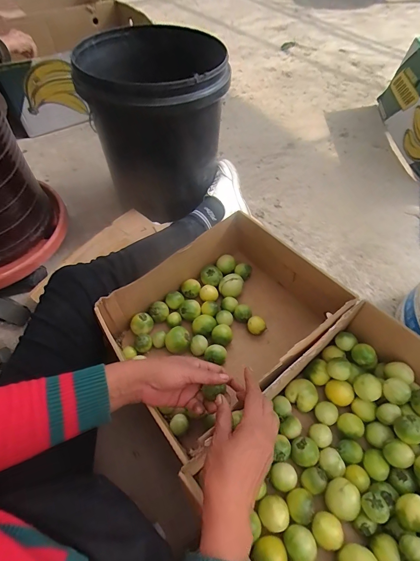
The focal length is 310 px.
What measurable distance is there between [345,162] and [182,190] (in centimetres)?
60.4

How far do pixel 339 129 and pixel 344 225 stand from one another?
463mm

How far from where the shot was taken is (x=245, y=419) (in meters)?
0.319

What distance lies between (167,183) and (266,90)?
0.817 m

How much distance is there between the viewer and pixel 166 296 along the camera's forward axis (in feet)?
1.917

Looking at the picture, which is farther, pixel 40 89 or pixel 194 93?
pixel 40 89

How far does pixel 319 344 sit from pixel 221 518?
0.246 m

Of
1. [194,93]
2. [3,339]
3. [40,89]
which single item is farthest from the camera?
[40,89]

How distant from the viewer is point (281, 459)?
0.420 metres

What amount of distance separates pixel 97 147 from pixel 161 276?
29.81 inches

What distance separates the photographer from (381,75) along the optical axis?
1323 mm

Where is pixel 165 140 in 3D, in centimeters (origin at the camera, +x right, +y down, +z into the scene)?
(-8.8, -27.7, 61.0)

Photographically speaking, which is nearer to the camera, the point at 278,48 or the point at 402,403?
the point at 402,403

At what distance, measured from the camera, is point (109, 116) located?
600 mm

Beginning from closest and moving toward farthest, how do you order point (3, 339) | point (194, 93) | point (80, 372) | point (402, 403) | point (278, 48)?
point (80, 372) < point (402, 403) < point (194, 93) < point (3, 339) < point (278, 48)

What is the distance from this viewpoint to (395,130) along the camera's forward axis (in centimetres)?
104.3

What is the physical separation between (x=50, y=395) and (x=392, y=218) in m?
0.919

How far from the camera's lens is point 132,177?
2.516 feet

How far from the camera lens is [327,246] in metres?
0.798

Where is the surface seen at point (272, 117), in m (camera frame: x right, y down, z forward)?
(0.234, -0.614, 1.164)

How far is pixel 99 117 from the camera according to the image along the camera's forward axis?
61.5 cm

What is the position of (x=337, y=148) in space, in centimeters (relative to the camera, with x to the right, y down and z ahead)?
(43.0, -44.6, 104.2)

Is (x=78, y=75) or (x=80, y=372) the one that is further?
(x=78, y=75)
